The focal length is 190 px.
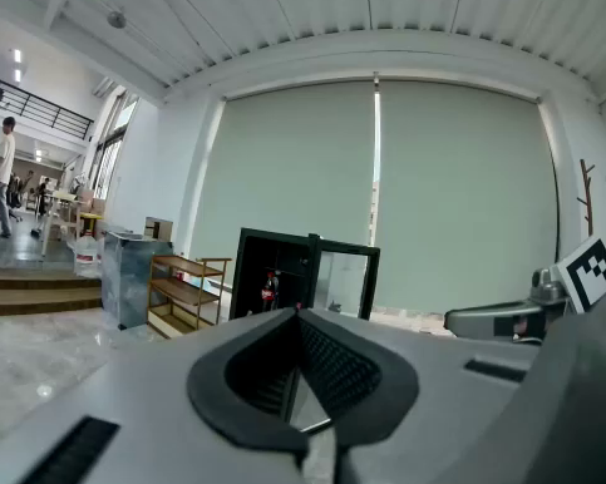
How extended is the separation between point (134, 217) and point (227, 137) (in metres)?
1.667

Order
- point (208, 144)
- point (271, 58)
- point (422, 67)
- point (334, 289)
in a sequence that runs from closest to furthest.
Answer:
point (334, 289), point (422, 67), point (271, 58), point (208, 144)

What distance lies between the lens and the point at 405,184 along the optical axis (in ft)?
4.340

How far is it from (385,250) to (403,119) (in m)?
1.126

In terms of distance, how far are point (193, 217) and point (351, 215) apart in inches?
64.57

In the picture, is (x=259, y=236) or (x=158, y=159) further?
(x=158, y=159)

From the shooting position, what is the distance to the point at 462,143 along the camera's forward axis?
1.174 meters

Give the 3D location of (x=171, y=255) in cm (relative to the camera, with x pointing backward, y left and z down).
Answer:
(-165.8, 130.1, 15.8)

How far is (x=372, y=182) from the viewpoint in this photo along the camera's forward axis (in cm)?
140.2

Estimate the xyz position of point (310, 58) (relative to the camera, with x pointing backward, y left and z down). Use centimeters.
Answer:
(-136.4, -9.0, -179.9)

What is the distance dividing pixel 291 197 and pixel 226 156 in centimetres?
93.8

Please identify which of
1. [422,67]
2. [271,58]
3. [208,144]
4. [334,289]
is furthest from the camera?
[208,144]

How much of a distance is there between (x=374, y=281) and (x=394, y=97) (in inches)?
64.33

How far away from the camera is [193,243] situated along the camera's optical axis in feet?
6.219

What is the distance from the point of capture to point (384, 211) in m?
1.370

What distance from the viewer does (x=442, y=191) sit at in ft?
4.065

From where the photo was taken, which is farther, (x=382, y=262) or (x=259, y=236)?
(x=382, y=262)

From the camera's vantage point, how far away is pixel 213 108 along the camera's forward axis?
5.918 ft

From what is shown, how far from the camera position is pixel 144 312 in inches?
57.48

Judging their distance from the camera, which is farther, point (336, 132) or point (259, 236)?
point (336, 132)

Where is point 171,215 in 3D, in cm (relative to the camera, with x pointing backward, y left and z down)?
(-175.8, 140.7, -26.0)

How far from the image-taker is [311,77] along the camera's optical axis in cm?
150.0

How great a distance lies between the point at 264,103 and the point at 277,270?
1805mm
